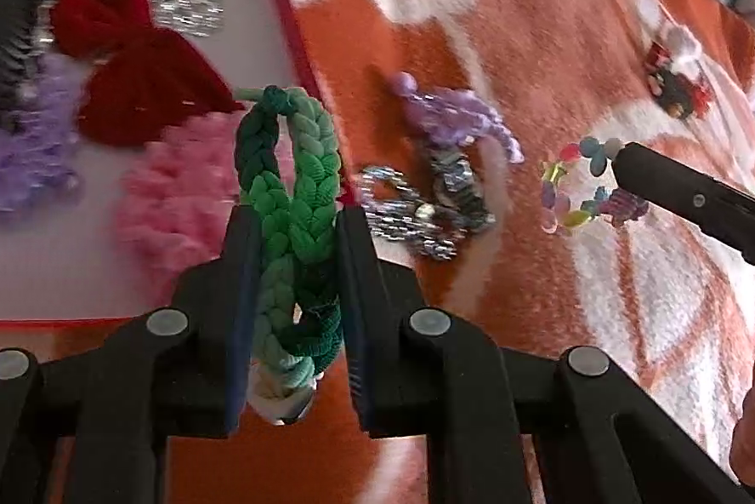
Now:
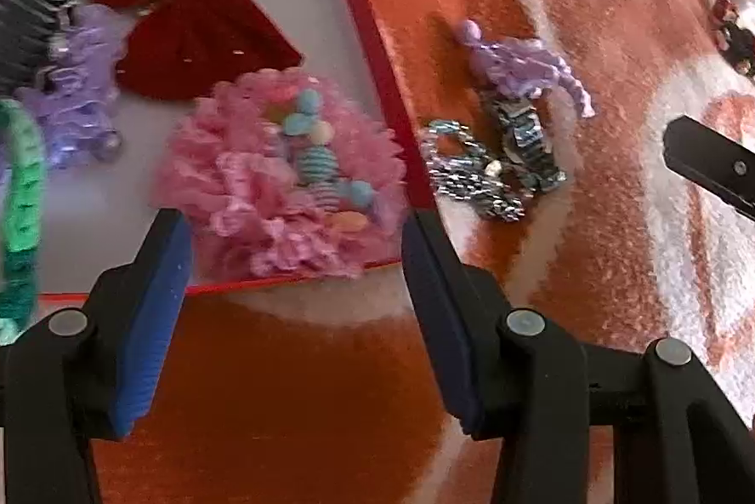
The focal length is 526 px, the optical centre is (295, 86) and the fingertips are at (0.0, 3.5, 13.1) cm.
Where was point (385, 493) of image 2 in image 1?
out of view
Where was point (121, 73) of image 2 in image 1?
[81, 119]
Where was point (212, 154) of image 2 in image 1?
[164, 195]
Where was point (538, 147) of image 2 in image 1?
[468, 192]
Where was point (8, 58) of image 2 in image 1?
out of view
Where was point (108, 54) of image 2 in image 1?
[69, 100]
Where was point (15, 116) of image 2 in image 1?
out of view
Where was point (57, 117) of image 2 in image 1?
[24, 156]
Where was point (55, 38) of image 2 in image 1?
[23, 84]
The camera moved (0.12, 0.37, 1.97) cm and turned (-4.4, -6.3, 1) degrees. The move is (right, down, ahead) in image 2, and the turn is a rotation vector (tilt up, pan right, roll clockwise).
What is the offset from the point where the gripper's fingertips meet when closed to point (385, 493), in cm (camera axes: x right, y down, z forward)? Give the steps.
Match in image 1: out of view, so can't triangulate
Depth ≈ 14.8 cm
Right of the camera ≈ 3.3 cm
Down from the camera ≈ 14.9 cm
Offset = (right, down, depth) - fingertips = (3.3, 14.9, 14.8) - (0.0, 3.5, 13.1) = (3.3, 11.4, 1.7) cm
Is that point where the fingertips would close? no
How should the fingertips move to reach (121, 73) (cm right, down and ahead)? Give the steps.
Match in image 1: (81, 119)
Lens distortion: too large to triangulate
Depth ≈ 21.4 cm
Right of the camera ≈ -7.4 cm
Down from the camera ≈ -0.6 cm
Offset = (right, down, depth) - fingertips = (-7.4, -0.6, 21.4) - (0.0, 3.5, 13.1) = (-7.4, -4.1, 8.3) cm
Is that point where the fingertips would close? no
